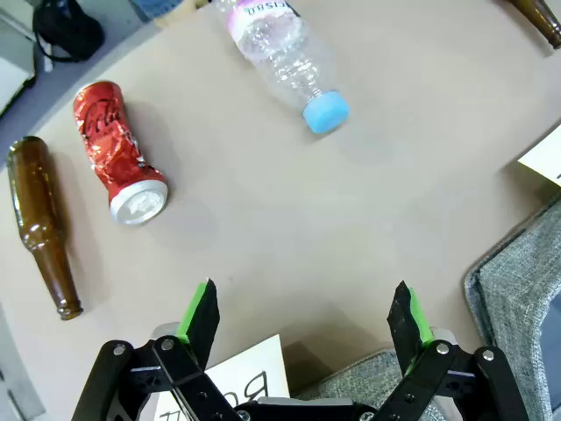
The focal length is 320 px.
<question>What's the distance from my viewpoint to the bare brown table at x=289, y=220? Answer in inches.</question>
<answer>Approximately 9.4 in.</answer>
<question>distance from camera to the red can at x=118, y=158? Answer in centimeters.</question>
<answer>23.1 cm, roughly.</answer>
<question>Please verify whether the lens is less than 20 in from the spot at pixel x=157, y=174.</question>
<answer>Yes.</answer>
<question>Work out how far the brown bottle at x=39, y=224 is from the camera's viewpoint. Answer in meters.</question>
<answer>0.236 m, roughly.</answer>
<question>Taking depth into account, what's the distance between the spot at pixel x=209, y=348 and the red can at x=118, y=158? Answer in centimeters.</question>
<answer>It comes to 18.6 cm.</answer>
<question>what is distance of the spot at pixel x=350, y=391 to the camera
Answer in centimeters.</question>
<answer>22.2 cm or so.</answer>
